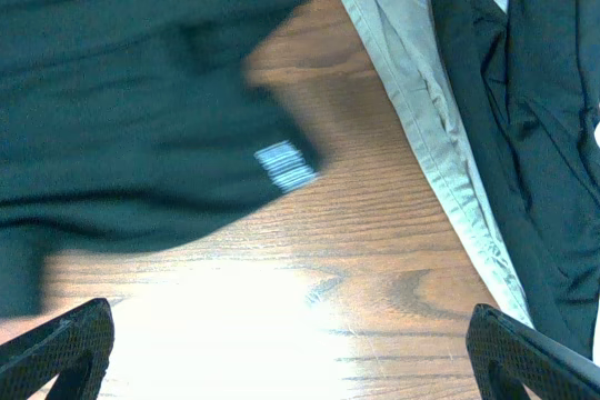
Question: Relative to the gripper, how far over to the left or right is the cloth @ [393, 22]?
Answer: 3.6 inches right

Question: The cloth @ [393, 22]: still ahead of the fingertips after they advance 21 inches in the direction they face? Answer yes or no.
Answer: no

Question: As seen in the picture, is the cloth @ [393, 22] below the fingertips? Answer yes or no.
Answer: no

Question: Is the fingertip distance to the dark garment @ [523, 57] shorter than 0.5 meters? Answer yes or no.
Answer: yes

